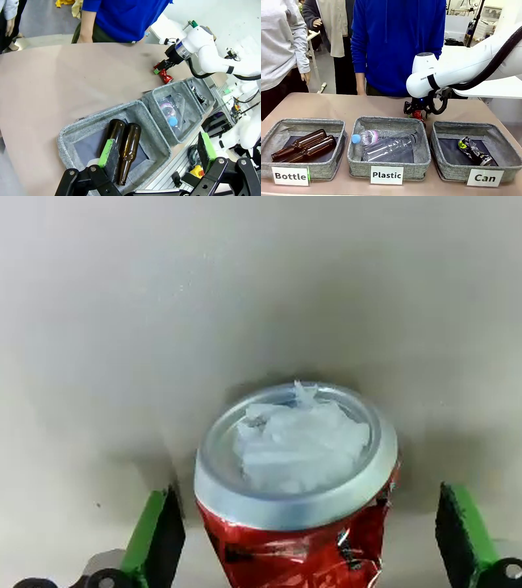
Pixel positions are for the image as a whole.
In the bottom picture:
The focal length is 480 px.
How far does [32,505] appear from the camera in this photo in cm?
16.2

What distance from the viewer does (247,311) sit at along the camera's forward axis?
132 millimetres

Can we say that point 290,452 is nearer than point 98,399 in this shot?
Yes

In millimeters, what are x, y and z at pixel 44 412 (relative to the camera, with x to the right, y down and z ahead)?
(-72, 7, 146)

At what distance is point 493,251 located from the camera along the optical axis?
124mm

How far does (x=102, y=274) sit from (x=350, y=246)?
7.1cm

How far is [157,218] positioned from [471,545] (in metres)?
0.12

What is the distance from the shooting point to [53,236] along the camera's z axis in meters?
0.12

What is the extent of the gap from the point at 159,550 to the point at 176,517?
23 mm

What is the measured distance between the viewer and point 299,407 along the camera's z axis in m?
0.13

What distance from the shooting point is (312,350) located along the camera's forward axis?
0.14 meters

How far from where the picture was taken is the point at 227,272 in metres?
0.13

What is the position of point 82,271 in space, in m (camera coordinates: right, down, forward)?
(-0.052, -0.034, 0.128)

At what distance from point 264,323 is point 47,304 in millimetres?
66

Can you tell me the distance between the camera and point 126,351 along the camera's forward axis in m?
0.14

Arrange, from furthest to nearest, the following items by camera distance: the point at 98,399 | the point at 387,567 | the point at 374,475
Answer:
the point at 387,567, the point at 98,399, the point at 374,475

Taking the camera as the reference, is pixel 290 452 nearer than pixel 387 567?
Yes
